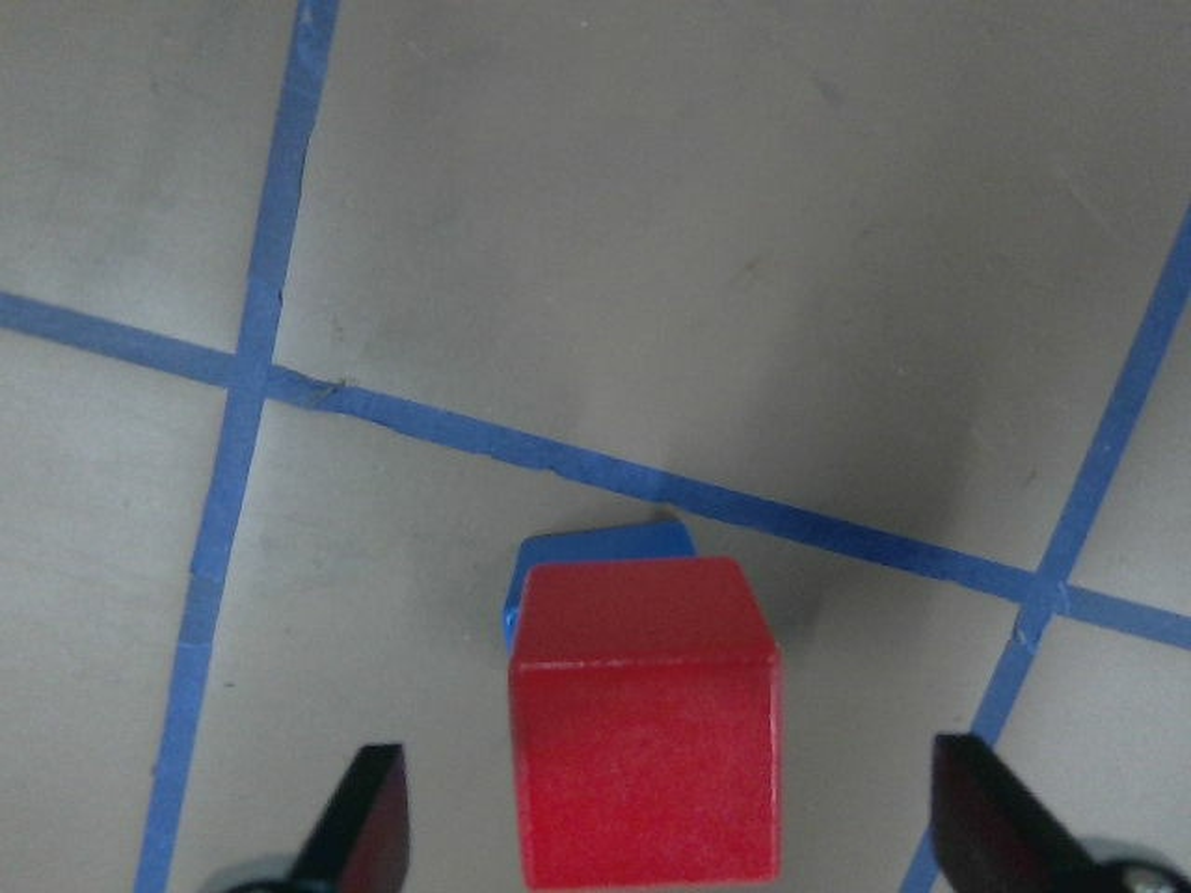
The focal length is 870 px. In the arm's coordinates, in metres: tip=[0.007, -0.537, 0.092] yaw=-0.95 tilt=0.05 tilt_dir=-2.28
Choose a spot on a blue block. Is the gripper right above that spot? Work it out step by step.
Blue block: at (642, 540)
Where the gripper would land: (662, 757)
Gap right in the picture ≈ 0.001 m
Gap up in the picture ≈ 0.019 m
Picture right, in the arm's axes = (cos(yaw), sin(yaw)) = (cos(-0.95), sin(-0.95)) = (0.582, -0.813)
Picture up, in the arm's axes = (-sin(yaw), cos(yaw)) = (0.813, 0.582)
Move = gap right · picture right + gap up · picture up = 0.001 · (0.582, -0.813) + 0.019 · (0.813, 0.582) = (0.016, 0.010) m
New position = tip + move = (0.007, -0.537) + (0.016, 0.010) = (0.023, -0.527) m
Distance to move = √(0.016² + 0.010²) = 0.019 m
Lined up (within 0.02 m)? 0.019 < 0.02, so yes
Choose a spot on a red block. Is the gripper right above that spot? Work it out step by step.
Red block: at (646, 665)
Where the gripper would land: (662, 757)
Gap right in the picture ≈ -0.003 m
Gap up in the picture ≈ 0.018 m
Picture right, in the arm's axes = (cos(yaw), sin(yaw)) = (cos(-0.95), sin(-0.95)) = (0.582, -0.813)
Picture up, in the arm's axes = (-sin(yaw), cos(yaw)) = (0.813, 0.582)
Move = gap right · picture right + gap up · picture up = -0.003 · (0.582, -0.813) + 0.018 · (0.813, 0.582) = (0.013, 0.013) m
New position = tip + move = (0.007, -0.537) + (0.013, 0.013) = (0.020, -0.524) m
Distance to move = √(0.013² + 0.013²) = 0.018 m
Lined up (within 0.02 m)? 0.018 < 0.02, so yes
